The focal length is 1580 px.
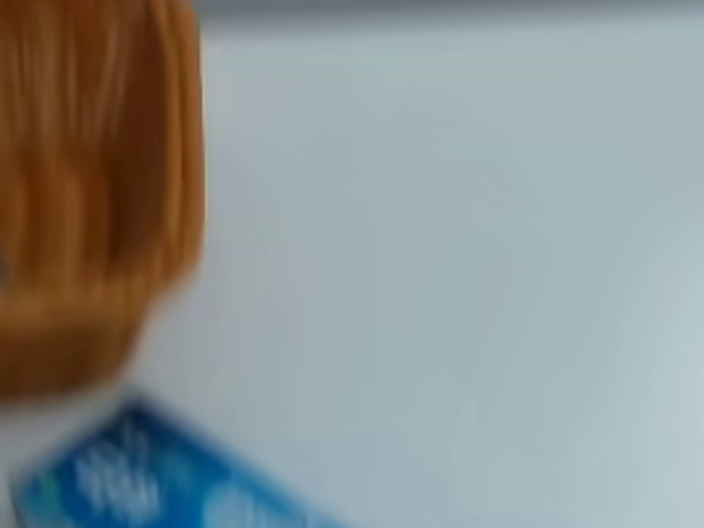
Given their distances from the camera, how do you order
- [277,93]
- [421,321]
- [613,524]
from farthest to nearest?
[277,93] > [421,321] > [613,524]

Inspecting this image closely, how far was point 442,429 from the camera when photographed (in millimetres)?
594

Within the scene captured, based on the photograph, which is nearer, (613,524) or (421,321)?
(613,524)

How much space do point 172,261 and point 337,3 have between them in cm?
30.3

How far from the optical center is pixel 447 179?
692 mm

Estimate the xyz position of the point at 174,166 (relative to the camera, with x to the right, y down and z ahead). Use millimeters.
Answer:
(-62, -34, 558)

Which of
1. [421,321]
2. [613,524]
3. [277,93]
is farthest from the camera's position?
[277,93]

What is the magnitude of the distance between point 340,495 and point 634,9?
0.32m

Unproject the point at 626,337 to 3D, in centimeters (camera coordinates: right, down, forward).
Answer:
(10.9, 2.9, 62.7)

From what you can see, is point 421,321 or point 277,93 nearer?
point 421,321

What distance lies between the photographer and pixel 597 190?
688mm

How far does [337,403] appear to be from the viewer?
0.60m

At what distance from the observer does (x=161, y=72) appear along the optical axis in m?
0.61

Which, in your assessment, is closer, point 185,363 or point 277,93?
point 185,363

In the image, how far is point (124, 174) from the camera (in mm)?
640

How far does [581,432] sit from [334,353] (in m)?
0.10

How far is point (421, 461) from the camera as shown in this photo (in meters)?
0.58

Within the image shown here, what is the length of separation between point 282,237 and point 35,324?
0.17 metres

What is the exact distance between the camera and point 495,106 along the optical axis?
0.73 m

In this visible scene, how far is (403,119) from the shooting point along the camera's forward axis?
720 millimetres

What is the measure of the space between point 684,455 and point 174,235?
0.21 meters

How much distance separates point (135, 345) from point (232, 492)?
0.266 ft

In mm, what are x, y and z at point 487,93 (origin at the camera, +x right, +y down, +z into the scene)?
(62, -78, 733)
